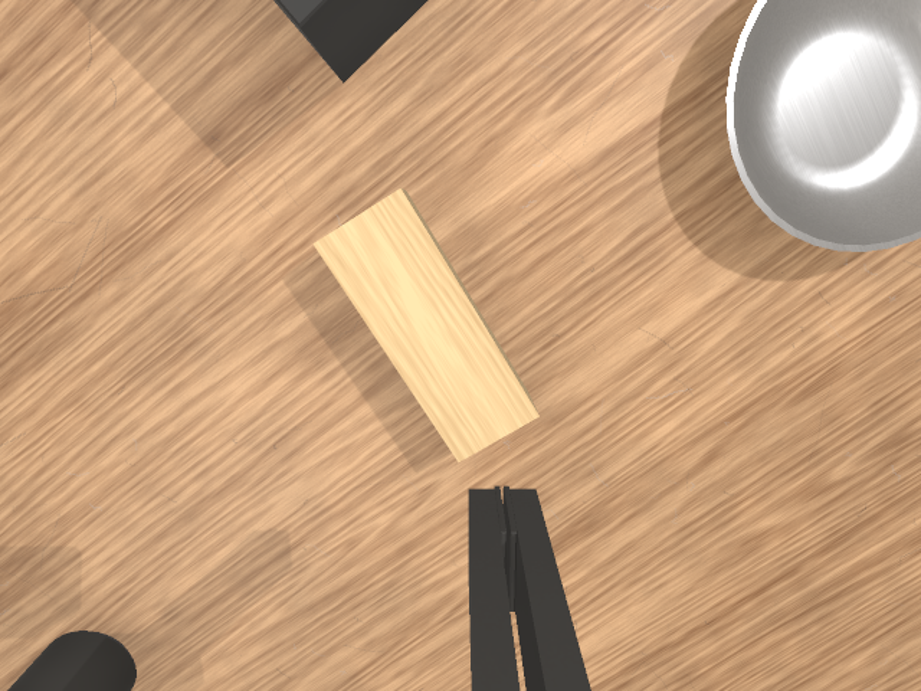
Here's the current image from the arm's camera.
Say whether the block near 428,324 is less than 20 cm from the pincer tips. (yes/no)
yes
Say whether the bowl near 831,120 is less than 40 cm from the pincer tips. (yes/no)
yes
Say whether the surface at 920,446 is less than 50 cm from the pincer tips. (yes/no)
yes
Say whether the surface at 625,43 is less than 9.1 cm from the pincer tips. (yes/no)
no
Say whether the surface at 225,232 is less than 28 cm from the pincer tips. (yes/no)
yes
